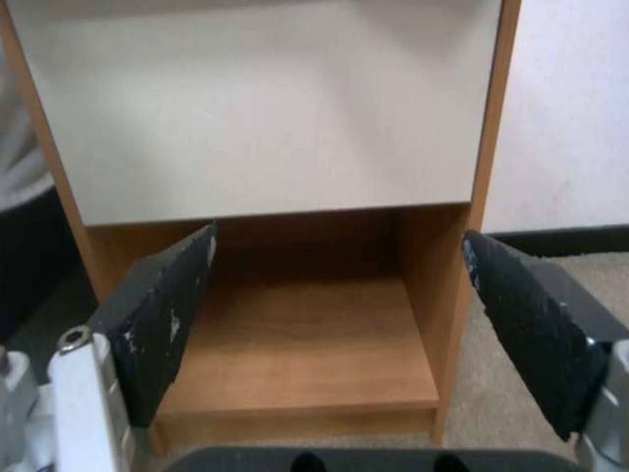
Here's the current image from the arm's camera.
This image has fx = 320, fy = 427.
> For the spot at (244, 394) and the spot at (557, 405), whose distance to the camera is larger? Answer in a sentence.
The spot at (244, 394) is more distant.
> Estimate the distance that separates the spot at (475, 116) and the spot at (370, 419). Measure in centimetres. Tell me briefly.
Straight line: 32.5 centimeters.
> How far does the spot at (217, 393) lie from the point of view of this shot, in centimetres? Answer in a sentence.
It's roughly 44.4 centimeters from the lens.
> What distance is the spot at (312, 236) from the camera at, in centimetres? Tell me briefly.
Roughly 68.7 centimeters.
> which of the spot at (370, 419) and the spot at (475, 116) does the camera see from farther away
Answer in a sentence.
The spot at (370, 419) is further.
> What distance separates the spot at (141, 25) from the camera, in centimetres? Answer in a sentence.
The depth is 24.9 centimeters.
